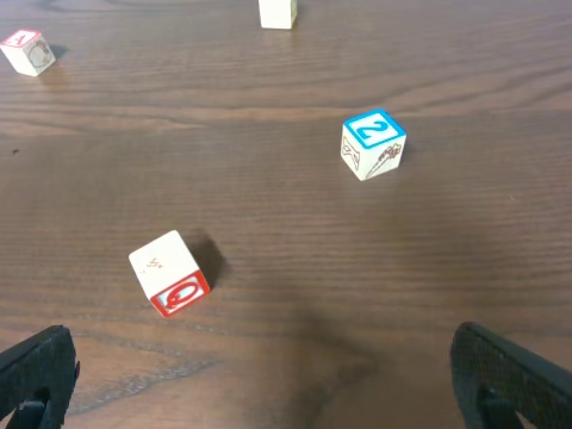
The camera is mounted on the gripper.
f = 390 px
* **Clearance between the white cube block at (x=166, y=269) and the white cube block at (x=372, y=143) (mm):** 116
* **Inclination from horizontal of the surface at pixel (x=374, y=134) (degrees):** 1
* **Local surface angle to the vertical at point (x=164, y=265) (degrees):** 89
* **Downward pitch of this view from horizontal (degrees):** 55
